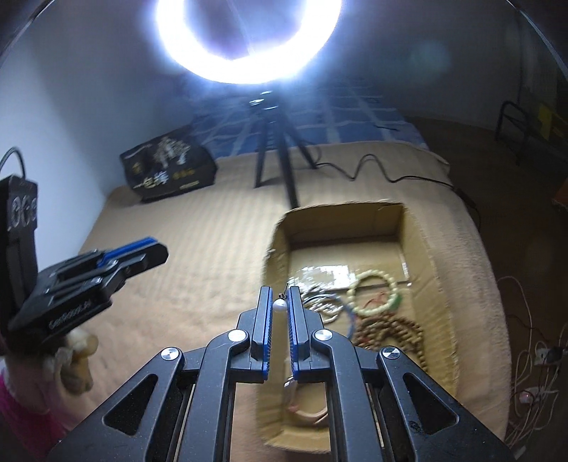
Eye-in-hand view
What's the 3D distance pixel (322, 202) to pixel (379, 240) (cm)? 12.4 centimetres
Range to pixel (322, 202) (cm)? 36.5 centimetres
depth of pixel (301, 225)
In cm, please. 28.5 centimetres
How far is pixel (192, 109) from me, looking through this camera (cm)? 95.6 centimetres
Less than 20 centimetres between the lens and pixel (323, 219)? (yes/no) no
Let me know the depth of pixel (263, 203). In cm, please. 39.6 centimetres
